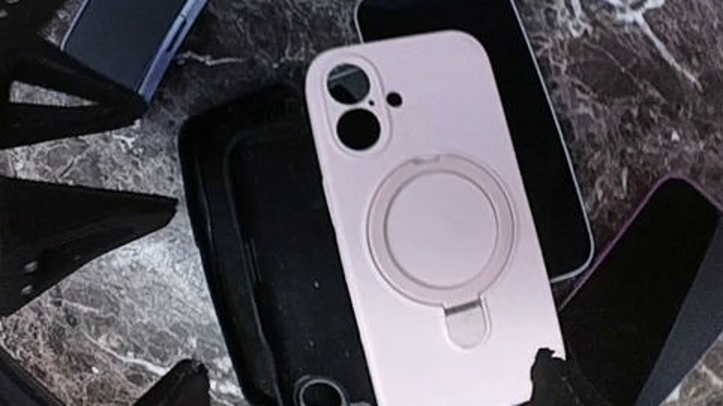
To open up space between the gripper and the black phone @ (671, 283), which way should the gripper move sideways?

left

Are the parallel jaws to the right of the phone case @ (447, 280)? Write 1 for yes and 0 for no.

0

